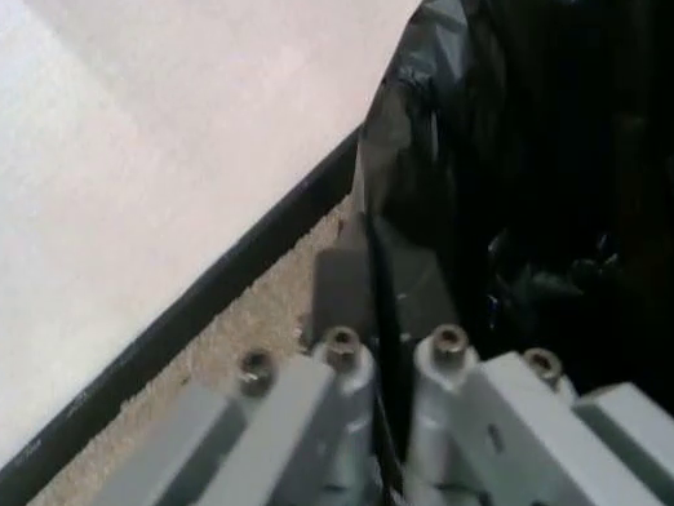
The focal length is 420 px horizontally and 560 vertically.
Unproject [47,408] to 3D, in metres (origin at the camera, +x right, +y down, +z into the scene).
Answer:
(-0.300, 0.121, 0.424)

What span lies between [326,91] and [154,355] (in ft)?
0.916

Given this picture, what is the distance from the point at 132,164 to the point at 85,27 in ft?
0.287

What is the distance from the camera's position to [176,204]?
37.8 centimetres

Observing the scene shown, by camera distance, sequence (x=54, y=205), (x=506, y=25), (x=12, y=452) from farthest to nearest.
(x=12, y=452)
(x=54, y=205)
(x=506, y=25)

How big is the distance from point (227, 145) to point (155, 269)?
119mm

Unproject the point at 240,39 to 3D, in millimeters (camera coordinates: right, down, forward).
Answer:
(-78, -130, 330)

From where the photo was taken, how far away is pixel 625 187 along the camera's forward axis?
0.208 m

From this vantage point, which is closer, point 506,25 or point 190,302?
point 506,25

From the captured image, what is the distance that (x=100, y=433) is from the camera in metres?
0.461

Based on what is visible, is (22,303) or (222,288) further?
(222,288)

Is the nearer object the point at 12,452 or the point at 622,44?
the point at 622,44

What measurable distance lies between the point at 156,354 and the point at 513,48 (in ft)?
1.358

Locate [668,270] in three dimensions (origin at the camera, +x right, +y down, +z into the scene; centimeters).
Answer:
(16.2, 0.6, 20.4)

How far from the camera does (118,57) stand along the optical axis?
293 mm

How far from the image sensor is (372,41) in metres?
0.394

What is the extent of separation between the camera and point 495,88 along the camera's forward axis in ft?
0.569

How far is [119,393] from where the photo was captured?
17.73 inches

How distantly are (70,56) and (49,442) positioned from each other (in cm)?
32.8

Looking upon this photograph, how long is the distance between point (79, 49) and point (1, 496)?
397 millimetres

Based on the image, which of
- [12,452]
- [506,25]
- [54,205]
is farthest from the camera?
[12,452]

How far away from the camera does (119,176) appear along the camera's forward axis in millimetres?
337

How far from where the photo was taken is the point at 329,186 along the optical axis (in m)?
0.451
